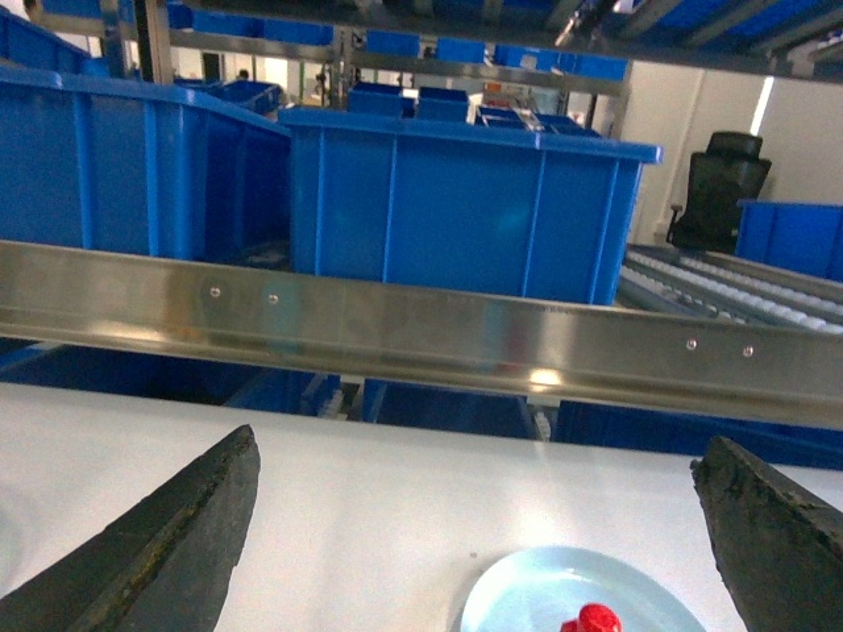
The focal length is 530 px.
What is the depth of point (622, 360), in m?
0.515
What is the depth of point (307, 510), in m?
0.471
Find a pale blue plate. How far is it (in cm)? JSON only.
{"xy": [536, 589], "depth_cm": 41.0}
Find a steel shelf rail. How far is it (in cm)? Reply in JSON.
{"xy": [62, 295], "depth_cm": 51.1}
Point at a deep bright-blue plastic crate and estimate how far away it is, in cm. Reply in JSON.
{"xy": [414, 203], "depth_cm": 48.5}
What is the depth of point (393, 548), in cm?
44.1
